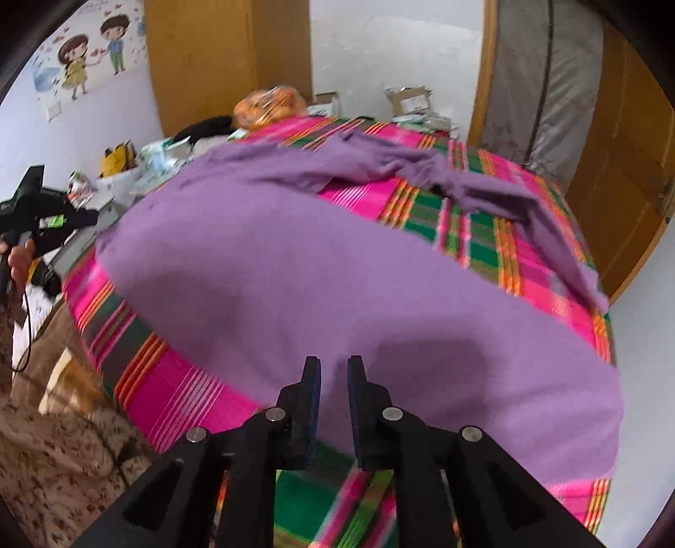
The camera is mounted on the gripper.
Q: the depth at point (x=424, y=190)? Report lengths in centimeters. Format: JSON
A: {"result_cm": 33.0}
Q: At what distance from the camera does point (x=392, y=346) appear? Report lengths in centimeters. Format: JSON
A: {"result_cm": 17.3}
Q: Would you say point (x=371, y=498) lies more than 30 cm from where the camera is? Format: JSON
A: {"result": false}
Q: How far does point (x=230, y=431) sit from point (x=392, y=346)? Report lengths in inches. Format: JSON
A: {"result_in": 4.9}
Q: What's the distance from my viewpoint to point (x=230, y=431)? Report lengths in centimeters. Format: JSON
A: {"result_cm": 7.2}
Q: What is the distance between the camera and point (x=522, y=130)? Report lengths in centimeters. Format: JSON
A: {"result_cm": 105.6}
